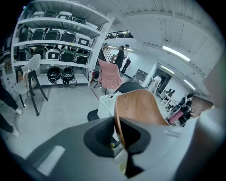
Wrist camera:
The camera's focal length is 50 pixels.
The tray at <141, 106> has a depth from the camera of 19.4 cm.
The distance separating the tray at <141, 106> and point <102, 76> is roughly 111.5 cm.
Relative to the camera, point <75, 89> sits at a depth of 115.9 cm.
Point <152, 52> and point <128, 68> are 227.8 cm apart.
